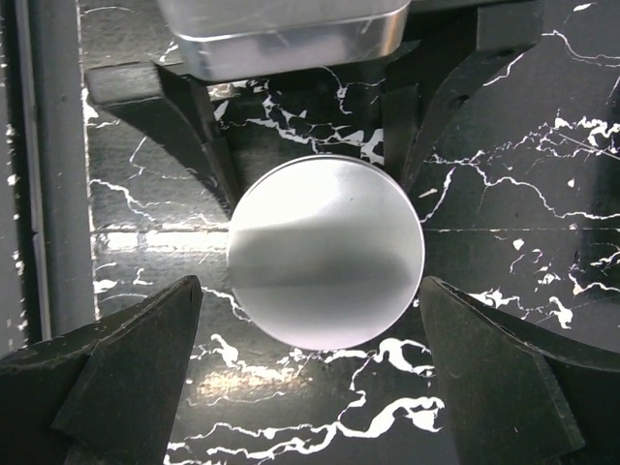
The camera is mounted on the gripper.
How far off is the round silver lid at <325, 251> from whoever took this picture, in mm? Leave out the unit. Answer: 155
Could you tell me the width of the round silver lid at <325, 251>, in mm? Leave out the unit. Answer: 81
